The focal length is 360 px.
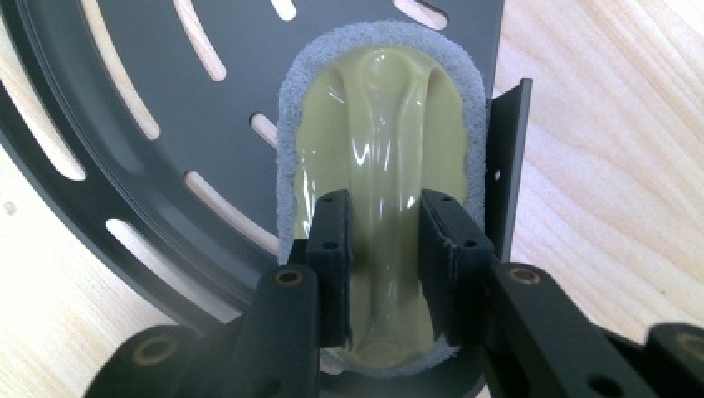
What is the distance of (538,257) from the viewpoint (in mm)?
161

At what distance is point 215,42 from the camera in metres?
0.159

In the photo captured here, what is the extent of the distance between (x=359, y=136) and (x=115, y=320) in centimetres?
15.8

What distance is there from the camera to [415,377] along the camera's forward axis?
127 millimetres

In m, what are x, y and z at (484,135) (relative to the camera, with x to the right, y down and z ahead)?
(0.047, -0.023, 0.128)

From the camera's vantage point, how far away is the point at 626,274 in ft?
0.525

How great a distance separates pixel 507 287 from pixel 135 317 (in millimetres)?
174

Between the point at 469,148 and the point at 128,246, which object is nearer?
the point at 469,148

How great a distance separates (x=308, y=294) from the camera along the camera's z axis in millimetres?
67

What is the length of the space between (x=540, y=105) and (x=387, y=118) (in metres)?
0.096

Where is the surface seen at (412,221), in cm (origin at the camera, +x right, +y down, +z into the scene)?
(1.6, 0.6, 9.5)

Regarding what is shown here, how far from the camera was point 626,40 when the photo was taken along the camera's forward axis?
0.150m

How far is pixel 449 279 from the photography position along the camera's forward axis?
0.077 meters

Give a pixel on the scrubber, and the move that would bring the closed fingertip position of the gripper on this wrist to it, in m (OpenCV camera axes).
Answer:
(382, 206), offset (-0.001, -0.004, -0.018)

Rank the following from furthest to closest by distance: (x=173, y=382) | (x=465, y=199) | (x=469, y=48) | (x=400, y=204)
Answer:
1. (x=469, y=48)
2. (x=465, y=199)
3. (x=400, y=204)
4. (x=173, y=382)

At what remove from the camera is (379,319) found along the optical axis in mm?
95

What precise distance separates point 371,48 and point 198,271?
12.7cm

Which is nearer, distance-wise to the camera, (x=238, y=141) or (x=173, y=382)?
(x=173, y=382)
